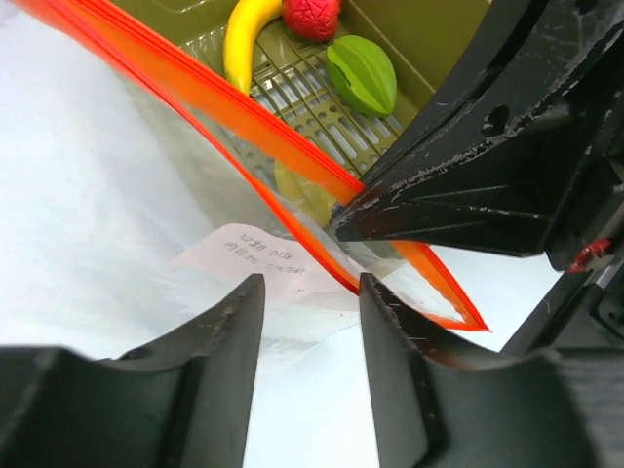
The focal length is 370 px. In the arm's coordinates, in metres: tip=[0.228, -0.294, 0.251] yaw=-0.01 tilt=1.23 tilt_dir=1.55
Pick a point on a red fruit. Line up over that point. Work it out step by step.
Red fruit: pixel (312, 15)
Where the gripper would land: (304, 332)
Gap right in the picture ≈ 0.011 m
Gap up in the picture ≈ 0.339 m
Picture right, in the arm's axes = (cos(yaw), sin(yaw)) = (cos(-0.01), sin(-0.01)) = (1.000, -0.010)
Picture up, in the arm's axes = (-sin(yaw), cos(yaw)) = (0.010, 1.000)
Move = gap right × picture right + gap up × picture up = 0.011 × (1.000, -0.010) + 0.339 × (0.010, 1.000) = (0.014, 0.339) m
Goal = tip + move = (0.228, -0.294) + (0.014, 0.339) = (0.242, 0.045) m
Distance to move = √(0.014² + 0.339²) = 0.339 m
Lined up to begin with (within 0.02 m)? 0.339 ≥ 0.02, so no
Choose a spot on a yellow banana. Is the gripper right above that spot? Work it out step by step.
Yellow banana: pixel (244, 39)
Where the gripper would land: (304, 332)
Gap right in the picture ≈ -0.067 m
Gap up in the picture ≈ 0.316 m
Picture right, in the arm's axes = (cos(yaw), sin(yaw)) = (cos(-0.01), sin(-0.01)) = (1.000, -0.010)
Picture up, in the arm's axes = (-sin(yaw), cos(yaw)) = (0.010, 1.000)
Move = gap right × picture right + gap up × picture up = -0.067 × (1.000, -0.010) + 0.316 × (0.010, 1.000) = (-0.064, 0.317) m
Goal = tip + move = (0.228, -0.294) + (-0.064, 0.317) = (0.164, 0.023) m
Distance to move = √((-0.064)² + 0.317²) = 0.323 m
Lined up (within 0.02 m)? 0.323 ≥ 0.02, so no
